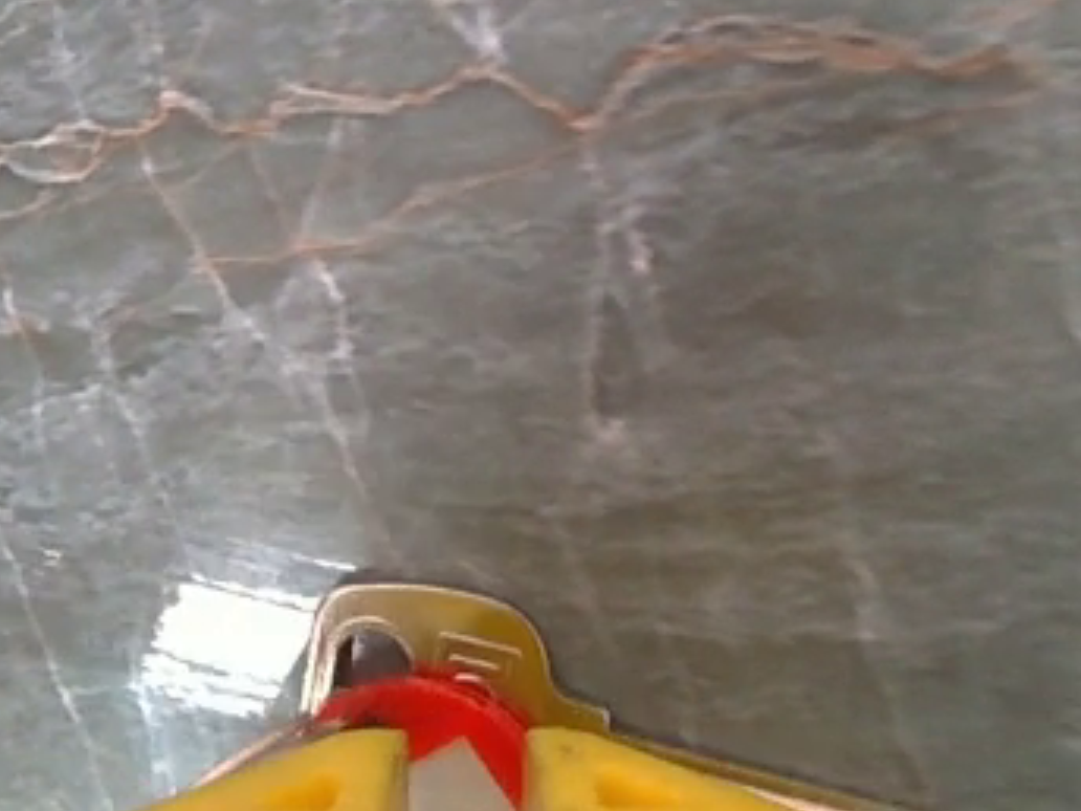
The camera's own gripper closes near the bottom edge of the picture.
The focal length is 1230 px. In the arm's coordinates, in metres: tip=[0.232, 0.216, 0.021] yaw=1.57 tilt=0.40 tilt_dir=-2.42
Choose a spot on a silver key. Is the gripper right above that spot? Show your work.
Silver key: pixel (428, 642)
Where the gripper would land: (487, 752)
Gap right in the image ≈ -0.006 m
Gap up in the image ≈ 0.008 m
Image right, in the arm's axes = (cos(yaw), sin(yaw)) = (cos(1.57), sin(1.57)) = (0.001, 1.000)
Image up, in the arm's axes = (-sin(yaw), cos(yaw)) = (-1.000, 0.001)
Move = gap right × image right + gap up × image up = -0.006 × (0.001, 1.000) + 0.008 × (-1.000, 0.001) = (-0.008, -0.006) m
New position = tip + move = (0.232, 0.216) + (-0.008, -0.006) = (0.224, 0.210) m
Length of the move = √((-0.008)² + (-0.006)²) = 0.010 m
Lined up (within 0.02 m)? 0.010 < 0.02, so yes
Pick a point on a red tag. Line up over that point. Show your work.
Red tag: pixel (454, 721)
Where the gripper would land: (487, 752)
Gap right in the image ≈ -0.003 m
Gap up in the image ≈ 0.002 m
Image right, in the arm's axes = (cos(yaw), sin(yaw)) = (cos(1.57), sin(1.57)) = (0.001, 1.000)
Image up, in the arm's axes = (-sin(yaw), cos(yaw)) = (-1.000, 0.001)
Move = gap right × image right + gap up × image up = -0.003 × (0.001, 1.000) + 0.002 × (-1.000, 0.001) = (-0.002, -0.003) m
New position = tip + move = (0.232, 0.216) + (-0.002, -0.003) = (0.230, 0.213) m
Length of the move = √((-0.002)² + (-0.003)²) = 0.004 m
Lined up to begin with (within 0.02 m)? 0.004 < 0.02, so yes
